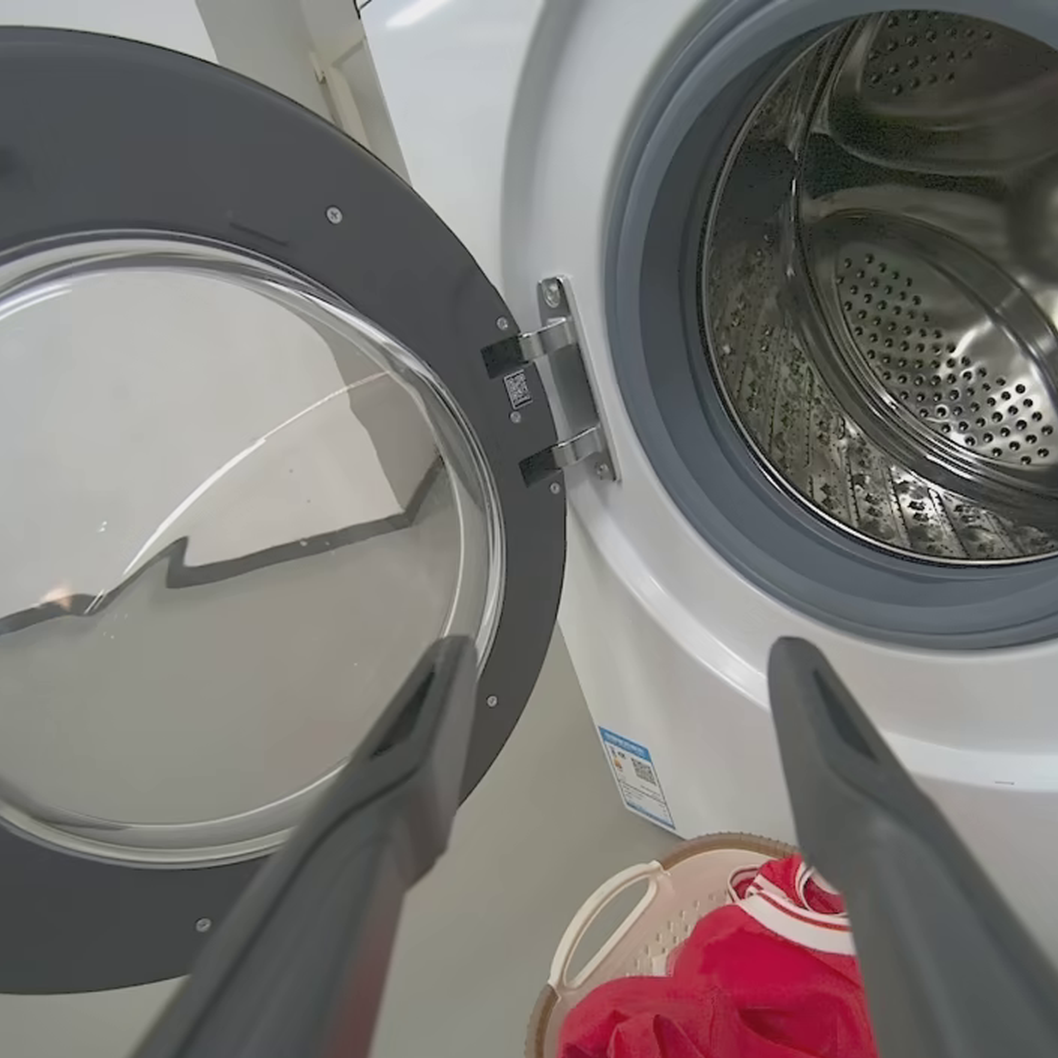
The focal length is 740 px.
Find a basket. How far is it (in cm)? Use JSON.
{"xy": [683, 880], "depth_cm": 51.5}
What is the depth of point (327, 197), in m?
0.368
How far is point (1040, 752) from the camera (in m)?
0.379
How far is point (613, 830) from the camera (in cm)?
70.9
